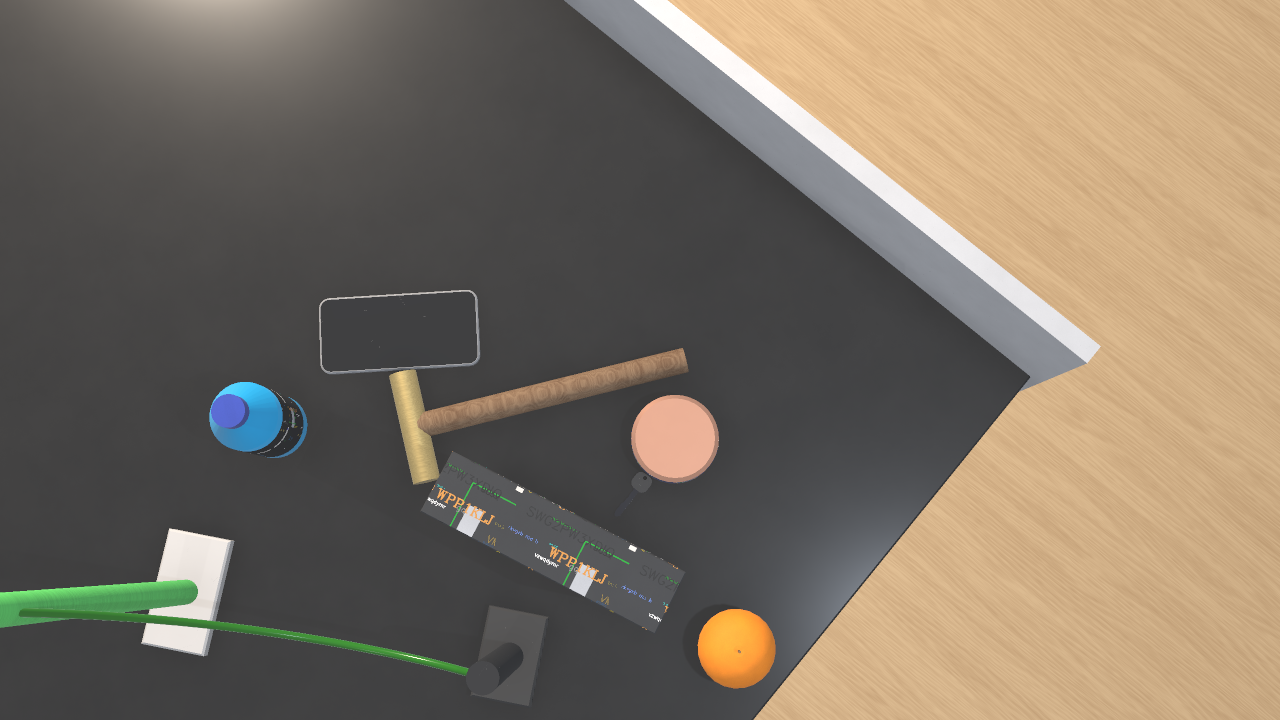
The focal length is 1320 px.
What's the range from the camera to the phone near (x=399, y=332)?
1.32 m
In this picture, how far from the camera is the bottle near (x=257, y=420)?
1.19 m
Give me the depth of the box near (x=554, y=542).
0.99 m
